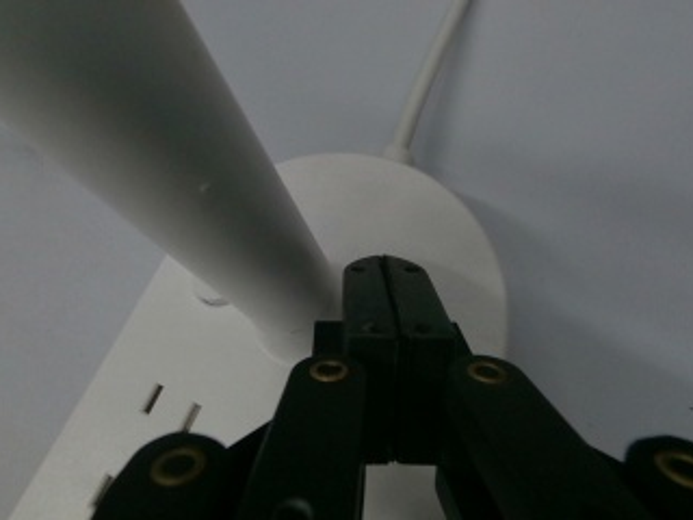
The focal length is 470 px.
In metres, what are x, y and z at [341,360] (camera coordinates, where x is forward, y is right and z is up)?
(0.070, -0.001, -0.015)

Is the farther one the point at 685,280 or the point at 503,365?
the point at 685,280

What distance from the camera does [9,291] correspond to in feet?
0.602

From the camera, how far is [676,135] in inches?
6.01

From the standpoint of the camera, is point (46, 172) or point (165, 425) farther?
point (46, 172)

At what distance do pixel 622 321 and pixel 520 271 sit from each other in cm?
3.0

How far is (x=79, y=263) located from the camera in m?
0.182

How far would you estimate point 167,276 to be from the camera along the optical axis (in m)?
0.135

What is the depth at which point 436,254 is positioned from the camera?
121 millimetres

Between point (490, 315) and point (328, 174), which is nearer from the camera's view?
point (490, 315)

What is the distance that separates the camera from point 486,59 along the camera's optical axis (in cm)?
18.2

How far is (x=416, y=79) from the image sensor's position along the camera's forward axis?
0.594ft

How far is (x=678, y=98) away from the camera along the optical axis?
158mm

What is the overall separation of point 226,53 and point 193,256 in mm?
178

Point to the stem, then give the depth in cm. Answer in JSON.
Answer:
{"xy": [144, 152], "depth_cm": 4.9}

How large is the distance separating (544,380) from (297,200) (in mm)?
86

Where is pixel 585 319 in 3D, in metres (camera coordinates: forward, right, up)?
(0.136, 0.068, -0.017)

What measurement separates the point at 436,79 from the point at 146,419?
155 millimetres
